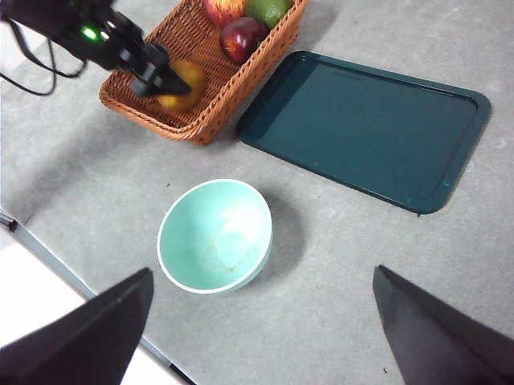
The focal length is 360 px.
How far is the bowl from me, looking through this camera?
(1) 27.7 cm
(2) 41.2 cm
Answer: (2)
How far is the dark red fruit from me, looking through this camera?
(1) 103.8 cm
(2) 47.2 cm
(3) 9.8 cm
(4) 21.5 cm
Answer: (2)
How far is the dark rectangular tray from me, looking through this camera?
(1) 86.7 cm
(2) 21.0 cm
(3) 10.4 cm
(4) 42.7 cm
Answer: (4)
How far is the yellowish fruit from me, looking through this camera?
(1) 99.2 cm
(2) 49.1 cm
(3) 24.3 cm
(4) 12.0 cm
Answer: (2)
